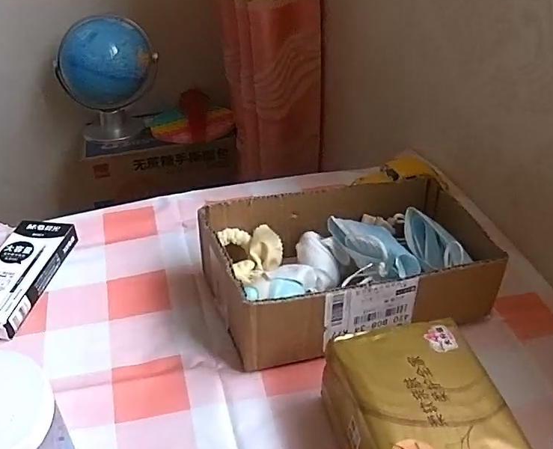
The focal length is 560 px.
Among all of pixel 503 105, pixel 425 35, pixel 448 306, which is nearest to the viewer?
pixel 448 306

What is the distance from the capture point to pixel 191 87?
1405 mm

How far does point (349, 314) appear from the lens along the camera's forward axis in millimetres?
410

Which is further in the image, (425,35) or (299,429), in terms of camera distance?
(425,35)

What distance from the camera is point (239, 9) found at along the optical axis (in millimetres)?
957

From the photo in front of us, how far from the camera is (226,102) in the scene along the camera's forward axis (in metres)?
1.415

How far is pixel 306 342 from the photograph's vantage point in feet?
1.352

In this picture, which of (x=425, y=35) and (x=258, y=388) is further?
(x=425, y=35)

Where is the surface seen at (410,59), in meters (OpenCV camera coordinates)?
(0.190, -0.232, 0.741)

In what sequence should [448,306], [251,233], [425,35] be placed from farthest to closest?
[425,35] → [251,233] → [448,306]

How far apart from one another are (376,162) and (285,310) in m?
0.563

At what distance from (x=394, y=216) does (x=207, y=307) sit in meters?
0.196

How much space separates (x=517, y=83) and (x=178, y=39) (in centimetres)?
98.1

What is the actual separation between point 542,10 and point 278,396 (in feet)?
1.423

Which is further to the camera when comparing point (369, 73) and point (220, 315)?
point (369, 73)

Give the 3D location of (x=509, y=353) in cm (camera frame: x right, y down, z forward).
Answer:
(20.1, 9.9, 43.4)

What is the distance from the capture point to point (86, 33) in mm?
1094

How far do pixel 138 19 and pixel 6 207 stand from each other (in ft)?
2.038

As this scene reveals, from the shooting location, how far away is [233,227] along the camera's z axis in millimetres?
500

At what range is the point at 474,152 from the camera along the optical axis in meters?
0.635

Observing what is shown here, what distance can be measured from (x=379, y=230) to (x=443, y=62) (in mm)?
321

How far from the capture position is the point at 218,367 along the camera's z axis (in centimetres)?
42.0

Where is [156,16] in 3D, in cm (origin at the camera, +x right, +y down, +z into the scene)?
(-27.1, -51.8, 128.6)
